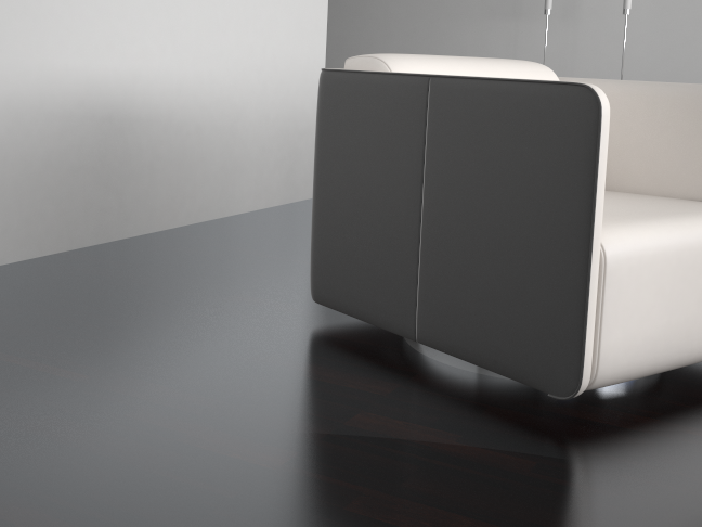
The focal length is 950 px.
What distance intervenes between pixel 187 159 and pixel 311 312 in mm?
1359

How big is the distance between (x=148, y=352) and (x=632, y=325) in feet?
3.45

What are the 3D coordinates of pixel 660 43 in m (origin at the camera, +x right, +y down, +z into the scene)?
(1.70, -1.21, 5.23)

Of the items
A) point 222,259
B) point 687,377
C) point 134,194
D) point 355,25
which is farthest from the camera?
point 355,25

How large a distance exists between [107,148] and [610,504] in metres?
2.27

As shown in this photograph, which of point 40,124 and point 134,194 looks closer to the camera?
point 40,124

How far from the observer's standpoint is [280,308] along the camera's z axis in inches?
104

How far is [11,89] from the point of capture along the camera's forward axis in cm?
287

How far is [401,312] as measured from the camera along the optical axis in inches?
88.5

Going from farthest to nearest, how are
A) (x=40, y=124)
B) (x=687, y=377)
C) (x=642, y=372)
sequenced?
(x=40, y=124)
(x=687, y=377)
(x=642, y=372)

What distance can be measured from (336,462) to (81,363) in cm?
71

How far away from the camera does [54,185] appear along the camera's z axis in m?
3.11

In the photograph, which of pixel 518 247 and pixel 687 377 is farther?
pixel 687 377

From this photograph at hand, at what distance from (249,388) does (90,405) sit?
33 cm

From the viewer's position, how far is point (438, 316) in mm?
2150

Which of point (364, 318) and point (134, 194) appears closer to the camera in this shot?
point (364, 318)

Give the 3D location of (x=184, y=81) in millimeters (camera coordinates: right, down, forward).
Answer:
(-648, -705, 3642)

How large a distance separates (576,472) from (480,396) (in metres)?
0.37

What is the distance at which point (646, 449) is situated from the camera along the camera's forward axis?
1822 mm

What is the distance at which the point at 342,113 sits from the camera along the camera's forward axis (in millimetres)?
2342

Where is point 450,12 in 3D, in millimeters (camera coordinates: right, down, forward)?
(609, -1531, 5741)

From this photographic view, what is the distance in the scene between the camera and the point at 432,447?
177 cm

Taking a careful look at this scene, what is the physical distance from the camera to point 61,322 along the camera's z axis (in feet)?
7.85
